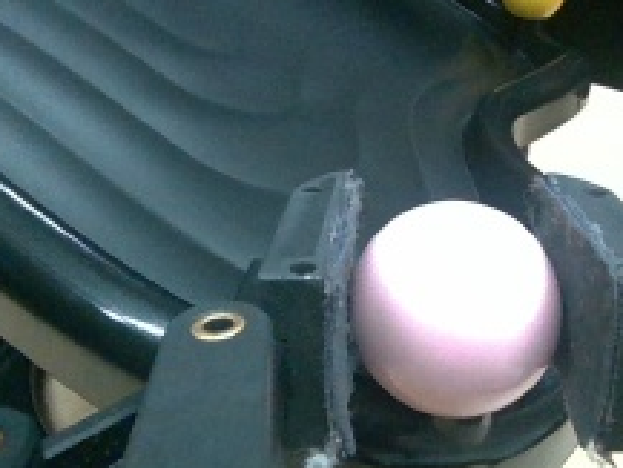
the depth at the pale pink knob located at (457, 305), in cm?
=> 8.6 centimeters
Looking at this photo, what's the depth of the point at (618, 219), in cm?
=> 8.4 centimeters
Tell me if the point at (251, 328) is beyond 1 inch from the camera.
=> yes
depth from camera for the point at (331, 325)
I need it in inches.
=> 3.2 inches
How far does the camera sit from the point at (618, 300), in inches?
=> 2.8 inches
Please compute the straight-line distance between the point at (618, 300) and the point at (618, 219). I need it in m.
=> 0.018 meters
